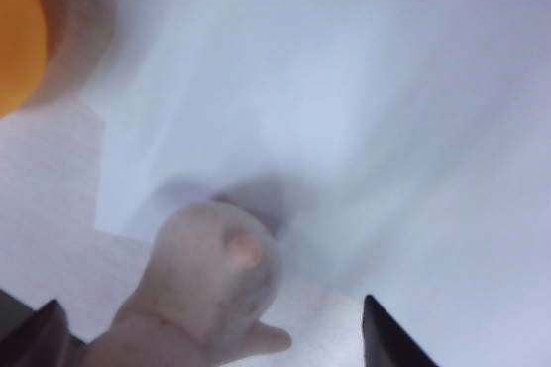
remaining fingertip advance to the small pale pink-white fuzzy doll in meters? Answer: approx. 0.007 m
State the lateral offset of the small pale pink-white fuzzy doll with respect to the gripper tips. (in meters) Answer: left by 0.002 m
